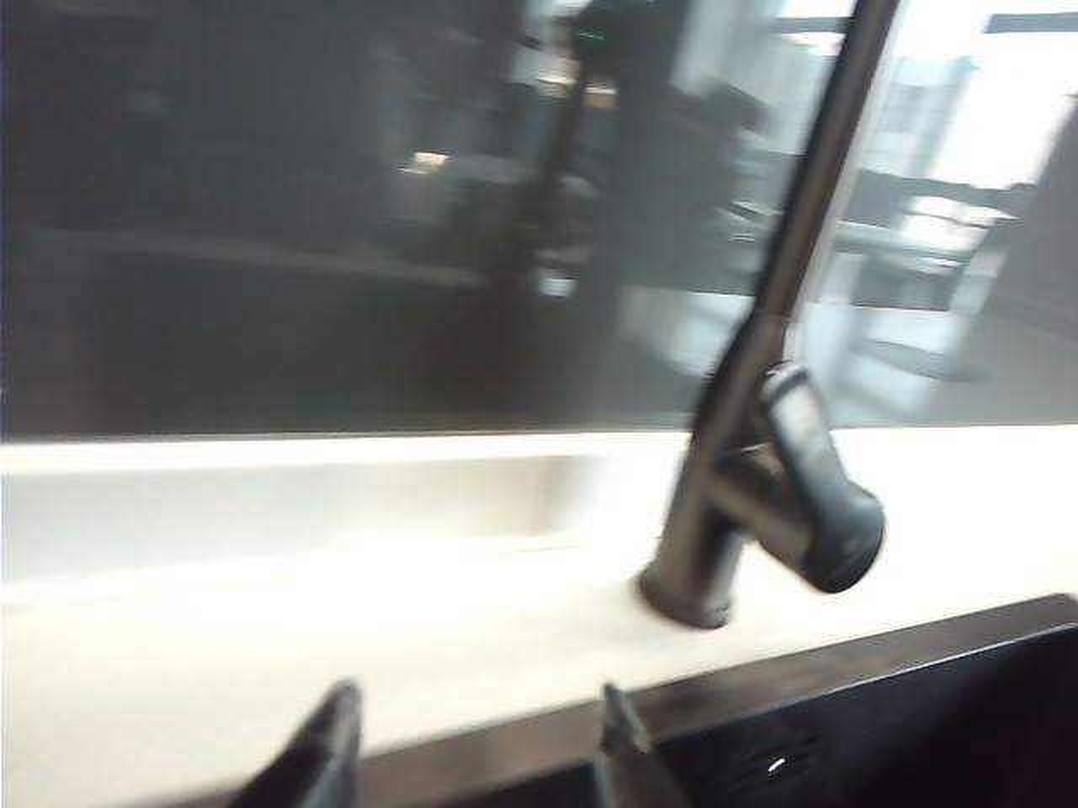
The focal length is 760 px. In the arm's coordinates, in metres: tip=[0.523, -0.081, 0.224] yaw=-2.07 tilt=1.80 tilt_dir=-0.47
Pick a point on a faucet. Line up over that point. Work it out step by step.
Faucet: pixel (762, 475)
Going straight down, the gripper lands: below the image
Error right in the image ≈ 0.098 m
Error up in the image ≈ 0.208 m
Image right, in the arm's axes = (cos(yaw), sin(yaw)) = (cos(-2.07), sin(-2.07)) = (-0.479, -0.878)
Image up, in the arm's axes = (-sin(yaw), cos(yaw)) = (0.878, -0.479)
Move = error right * image right + error up * image up = 0.098 * (-0.479, -0.878) + 0.208 * (0.878, -0.479) = (0.136, -0.186) m
Goal = tip + move = (0.523, -0.081) + (0.136, -0.186) = (0.659, -0.267) m
Length of the move = sqrt(0.136^2 + (-0.186)^2) = 0.230 m
Lined up before moving (within 0.02 m)? 0.230 >= 0.02, so no
